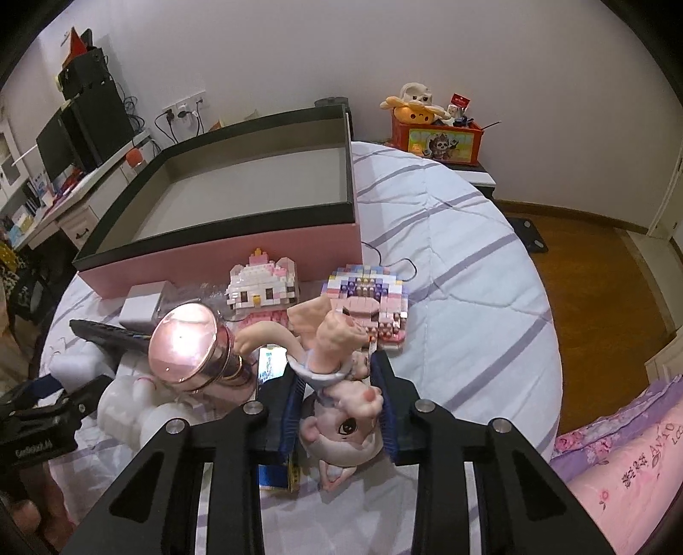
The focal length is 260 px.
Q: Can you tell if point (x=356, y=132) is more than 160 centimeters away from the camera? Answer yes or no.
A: No.
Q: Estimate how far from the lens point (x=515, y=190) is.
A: It's roughly 112 centimeters from the lens.
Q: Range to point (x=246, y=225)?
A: Depth: 14 centimeters.
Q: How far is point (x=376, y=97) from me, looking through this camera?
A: Estimated at 84 centimeters.
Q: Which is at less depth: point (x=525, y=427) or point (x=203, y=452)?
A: Going with point (x=203, y=452).
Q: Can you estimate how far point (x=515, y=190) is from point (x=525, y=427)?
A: Looks like 149 centimeters.
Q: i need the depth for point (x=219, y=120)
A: Its depth is about 89 centimeters.
